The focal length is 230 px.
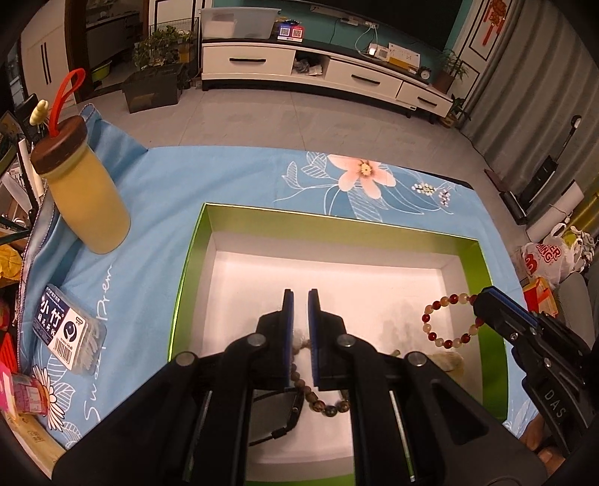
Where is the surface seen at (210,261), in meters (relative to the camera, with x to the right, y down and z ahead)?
(-0.078, 0.021, 0.189)

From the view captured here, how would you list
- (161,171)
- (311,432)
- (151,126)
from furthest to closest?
(151,126)
(161,171)
(311,432)

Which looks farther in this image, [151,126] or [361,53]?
[361,53]

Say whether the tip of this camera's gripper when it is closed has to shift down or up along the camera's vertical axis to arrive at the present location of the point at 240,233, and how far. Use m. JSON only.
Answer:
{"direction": "up", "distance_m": 0.038}

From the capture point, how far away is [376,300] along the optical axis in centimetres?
21.9

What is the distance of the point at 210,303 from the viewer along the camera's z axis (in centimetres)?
18.7

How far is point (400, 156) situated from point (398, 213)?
1.165m

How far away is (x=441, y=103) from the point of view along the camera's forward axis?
1.474 meters

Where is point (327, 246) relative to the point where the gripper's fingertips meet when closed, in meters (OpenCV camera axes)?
(0.025, -0.026, 0.074)

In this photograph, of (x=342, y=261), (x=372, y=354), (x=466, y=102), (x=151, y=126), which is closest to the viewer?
(x=372, y=354)

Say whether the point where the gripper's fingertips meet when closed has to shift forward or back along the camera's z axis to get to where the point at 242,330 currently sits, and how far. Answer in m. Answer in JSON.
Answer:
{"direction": "forward", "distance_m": 0.050}

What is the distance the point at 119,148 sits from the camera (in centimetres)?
20.9

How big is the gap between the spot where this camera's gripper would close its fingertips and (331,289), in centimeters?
9.4

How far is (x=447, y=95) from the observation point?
60.36 inches

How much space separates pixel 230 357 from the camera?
6.9 cm

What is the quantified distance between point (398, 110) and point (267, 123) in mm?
1208

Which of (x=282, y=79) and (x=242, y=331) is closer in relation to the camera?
(x=242, y=331)

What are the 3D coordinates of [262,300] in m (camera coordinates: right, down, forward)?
(-0.033, 0.057, 0.199)

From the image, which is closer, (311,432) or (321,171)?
(311,432)

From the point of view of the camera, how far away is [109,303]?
0.160 meters

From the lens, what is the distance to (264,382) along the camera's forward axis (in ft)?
0.214

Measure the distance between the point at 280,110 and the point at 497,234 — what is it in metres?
1.307

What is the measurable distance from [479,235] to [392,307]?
10.21 inches

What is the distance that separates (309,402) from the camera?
0.509 ft

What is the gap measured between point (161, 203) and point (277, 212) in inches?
6.27

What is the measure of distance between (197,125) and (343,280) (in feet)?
3.941

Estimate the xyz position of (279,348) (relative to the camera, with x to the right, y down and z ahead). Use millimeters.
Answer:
(-7, 41, 77)
